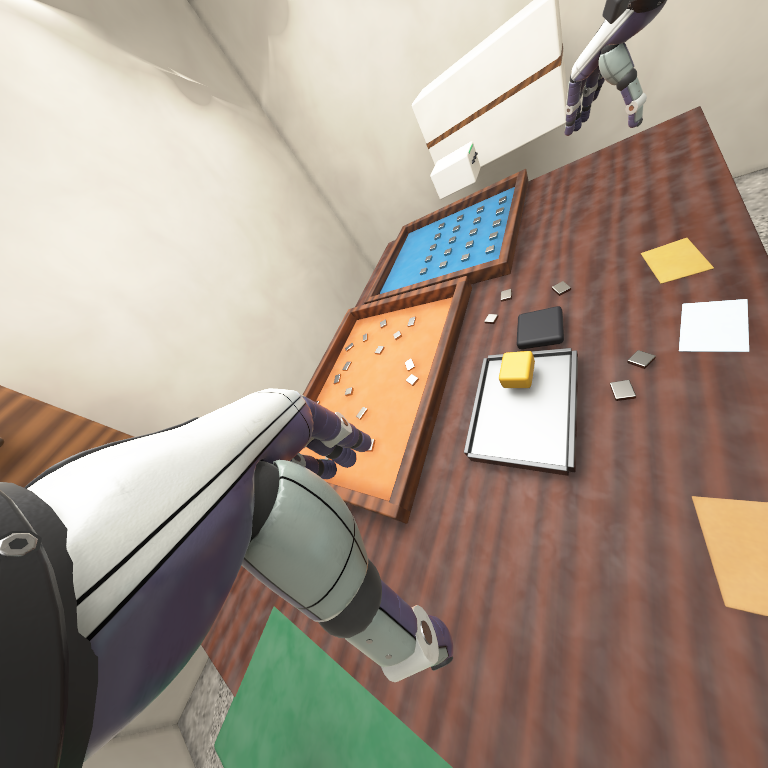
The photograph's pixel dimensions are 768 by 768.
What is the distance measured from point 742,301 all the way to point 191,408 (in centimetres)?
207.1

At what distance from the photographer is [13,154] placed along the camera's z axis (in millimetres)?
1122

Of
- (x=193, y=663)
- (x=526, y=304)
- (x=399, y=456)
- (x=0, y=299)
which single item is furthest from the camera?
(x=193, y=663)

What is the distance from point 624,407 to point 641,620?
1.054 feet

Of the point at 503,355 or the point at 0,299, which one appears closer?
the point at 503,355

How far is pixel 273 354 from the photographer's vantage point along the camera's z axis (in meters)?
1.975

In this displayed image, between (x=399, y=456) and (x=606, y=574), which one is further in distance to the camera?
(x=399, y=456)

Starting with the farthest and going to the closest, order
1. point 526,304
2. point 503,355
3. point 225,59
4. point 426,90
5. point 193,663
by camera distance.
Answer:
1. point 225,59
2. point 193,663
3. point 426,90
4. point 526,304
5. point 503,355

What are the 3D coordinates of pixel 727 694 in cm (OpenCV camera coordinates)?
(37.9, 34.2, 30.5)

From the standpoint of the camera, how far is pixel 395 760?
416 millimetres

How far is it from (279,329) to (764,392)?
2.124 m

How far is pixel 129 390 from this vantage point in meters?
1.375

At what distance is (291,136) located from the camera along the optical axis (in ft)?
6.713

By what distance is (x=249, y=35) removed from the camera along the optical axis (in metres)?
1.655

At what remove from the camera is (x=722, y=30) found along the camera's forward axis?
1156mm

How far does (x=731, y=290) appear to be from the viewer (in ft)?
1.705

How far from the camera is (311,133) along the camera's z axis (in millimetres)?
1986

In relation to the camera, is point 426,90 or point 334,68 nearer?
point 426,90

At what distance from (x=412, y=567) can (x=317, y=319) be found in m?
2.044

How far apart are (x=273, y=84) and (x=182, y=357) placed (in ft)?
6.173

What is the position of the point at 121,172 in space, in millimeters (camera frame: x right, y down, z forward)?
(-1303, -1050, 1374)

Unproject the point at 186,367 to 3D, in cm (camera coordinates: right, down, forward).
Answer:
(-111.6, -9.3, 156.4)

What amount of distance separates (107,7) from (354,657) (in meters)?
2.809
